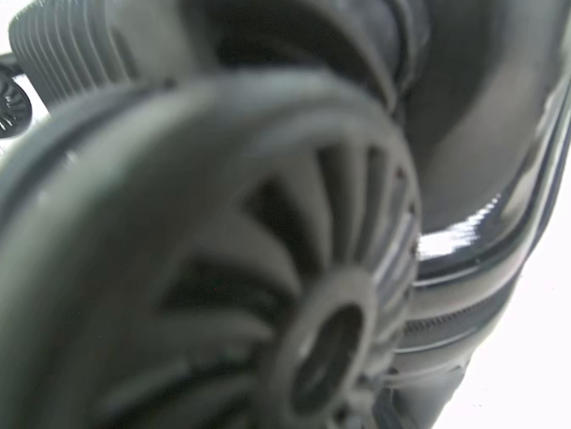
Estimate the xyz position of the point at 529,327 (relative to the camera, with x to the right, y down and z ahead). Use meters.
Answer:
(0.169, 0.073, 0.184)

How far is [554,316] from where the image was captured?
18.5 centimetres

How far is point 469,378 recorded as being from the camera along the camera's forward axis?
17.1 centimetres

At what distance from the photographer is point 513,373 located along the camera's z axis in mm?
167

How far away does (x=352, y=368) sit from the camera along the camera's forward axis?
0.066 metres

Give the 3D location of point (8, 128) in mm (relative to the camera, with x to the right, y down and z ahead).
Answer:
(-246, -71, 275)

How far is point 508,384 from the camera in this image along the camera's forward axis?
16.3 centimetres

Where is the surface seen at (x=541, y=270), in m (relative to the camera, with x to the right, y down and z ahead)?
(0.206, 0.042, 0.214)

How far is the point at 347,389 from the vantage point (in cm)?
6.6

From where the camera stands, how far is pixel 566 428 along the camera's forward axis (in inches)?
5.57

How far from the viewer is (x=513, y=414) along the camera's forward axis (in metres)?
0.152

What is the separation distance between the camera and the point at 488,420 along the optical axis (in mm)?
153

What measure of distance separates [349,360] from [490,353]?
0.570ft
